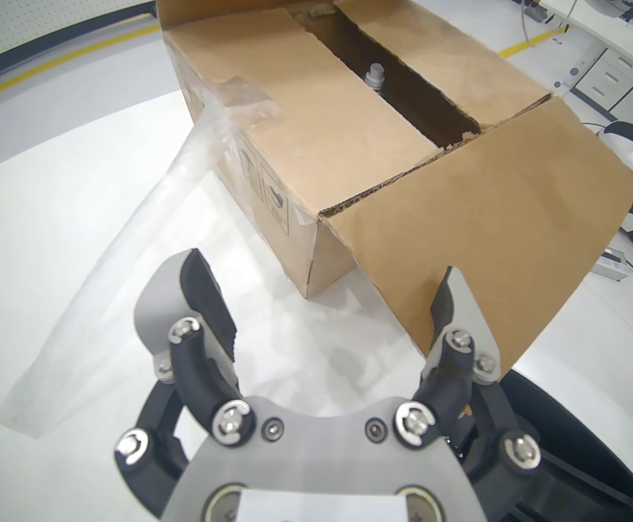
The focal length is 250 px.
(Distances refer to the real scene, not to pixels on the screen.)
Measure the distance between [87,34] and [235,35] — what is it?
7.614 feet

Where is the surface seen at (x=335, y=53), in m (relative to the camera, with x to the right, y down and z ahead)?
(0.024, -0.272, 0.307)

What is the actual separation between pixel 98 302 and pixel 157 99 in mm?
338

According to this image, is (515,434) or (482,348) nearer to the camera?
(515,434)

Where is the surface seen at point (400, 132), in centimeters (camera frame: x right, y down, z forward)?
(6.0, -9.2, 17.0)

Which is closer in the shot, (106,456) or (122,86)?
(106,456)

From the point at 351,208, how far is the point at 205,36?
0.209 m

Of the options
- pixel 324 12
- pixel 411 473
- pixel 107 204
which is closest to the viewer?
pixel 411 473

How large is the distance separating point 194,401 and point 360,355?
0.702 ft

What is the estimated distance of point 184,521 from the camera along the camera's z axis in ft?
0.147

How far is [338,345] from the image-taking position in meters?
0.258

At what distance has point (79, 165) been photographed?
328 mm

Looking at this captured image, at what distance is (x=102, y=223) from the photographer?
0.969 ft

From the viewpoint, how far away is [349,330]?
265 mm

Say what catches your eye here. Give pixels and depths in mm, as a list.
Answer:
- table (67,192): 309 mm
- grey bottle cap (374,74): 270 mm

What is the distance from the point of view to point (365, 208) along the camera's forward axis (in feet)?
0.451

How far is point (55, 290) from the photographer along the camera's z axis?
0.853 feet

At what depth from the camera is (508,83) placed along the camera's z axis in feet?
0.725
